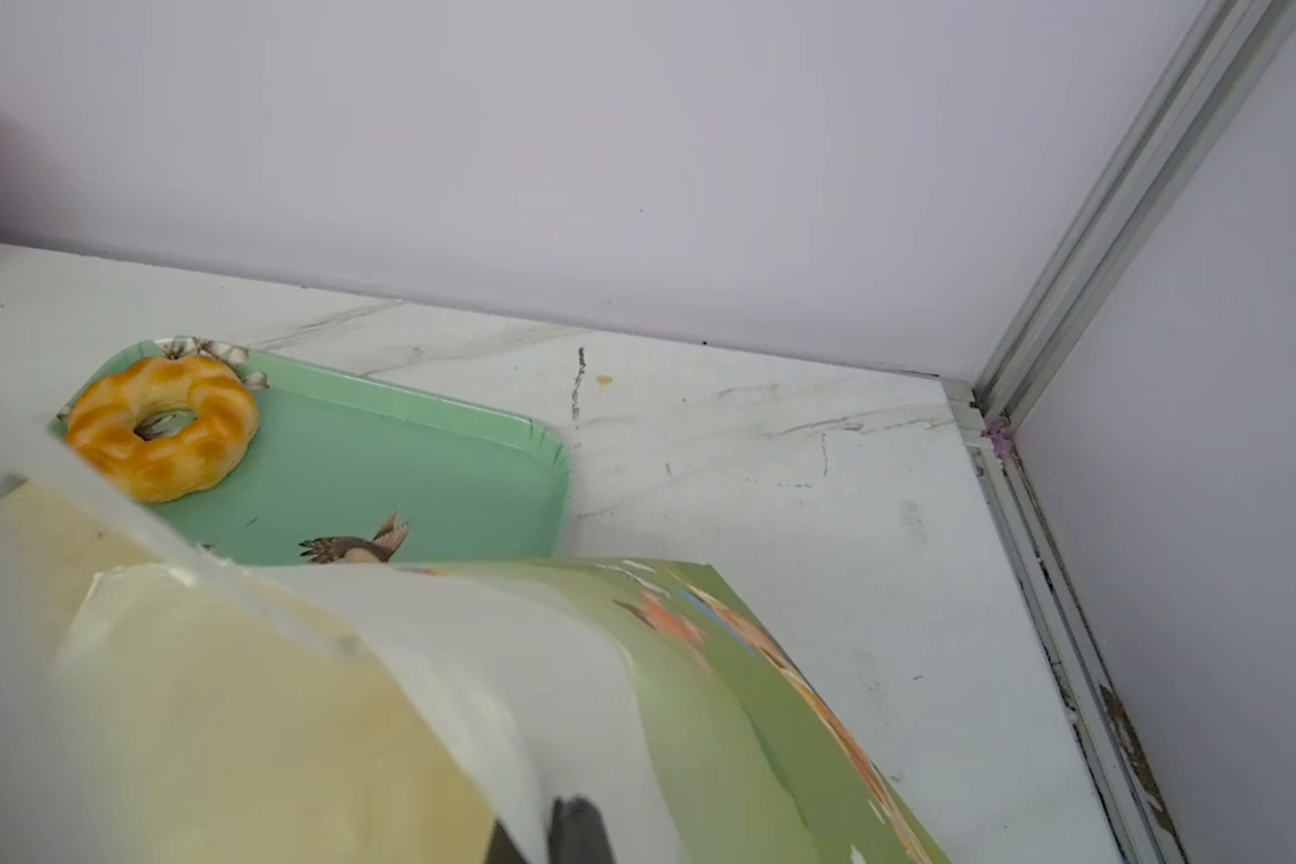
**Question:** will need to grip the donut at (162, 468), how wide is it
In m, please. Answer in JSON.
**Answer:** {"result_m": 0.093}

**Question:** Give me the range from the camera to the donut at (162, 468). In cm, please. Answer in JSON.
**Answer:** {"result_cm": 42.6}

